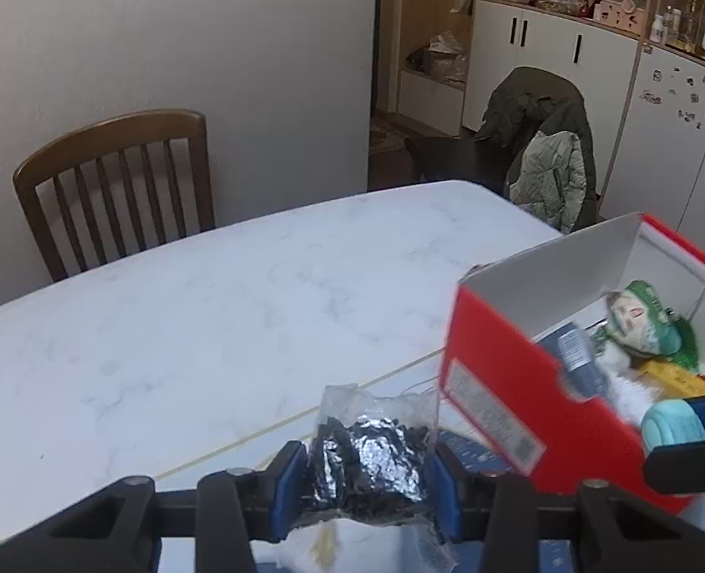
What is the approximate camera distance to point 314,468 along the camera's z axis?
13.9 cm

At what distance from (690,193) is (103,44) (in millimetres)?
2092

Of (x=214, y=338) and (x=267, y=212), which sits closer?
(x=214, y=338)

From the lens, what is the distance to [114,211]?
1.006 meters

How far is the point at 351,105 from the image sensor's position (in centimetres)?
134.4

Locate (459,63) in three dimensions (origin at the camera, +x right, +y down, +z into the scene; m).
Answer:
(0.611, -1.328, 2.528)

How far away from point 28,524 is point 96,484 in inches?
2.73

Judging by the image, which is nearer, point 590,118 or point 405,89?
point 590,118

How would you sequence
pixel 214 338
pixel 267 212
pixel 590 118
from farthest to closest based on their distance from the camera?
pixel 590 118 > pixel 267 212 > pixel 214 338

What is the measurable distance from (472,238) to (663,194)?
1.686 metres

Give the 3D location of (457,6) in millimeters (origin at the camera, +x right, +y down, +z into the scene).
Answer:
(571, -1619, 2323)

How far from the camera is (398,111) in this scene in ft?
10.215

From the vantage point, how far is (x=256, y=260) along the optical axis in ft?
1.714

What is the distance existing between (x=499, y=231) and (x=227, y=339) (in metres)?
0.367

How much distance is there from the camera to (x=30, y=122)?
0.862 metres

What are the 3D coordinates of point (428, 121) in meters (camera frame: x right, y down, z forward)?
(0.474, -1.068, 2.906)

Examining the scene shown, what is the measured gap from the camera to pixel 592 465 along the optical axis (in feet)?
0.809

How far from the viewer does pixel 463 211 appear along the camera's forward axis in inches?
24.56

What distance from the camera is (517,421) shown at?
303 millimetres

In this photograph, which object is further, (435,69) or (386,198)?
(435,69)

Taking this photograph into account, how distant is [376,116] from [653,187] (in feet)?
6.522

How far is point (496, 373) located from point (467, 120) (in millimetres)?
2580

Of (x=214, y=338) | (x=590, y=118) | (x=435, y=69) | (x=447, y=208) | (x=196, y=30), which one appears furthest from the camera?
(x=435, y=69)
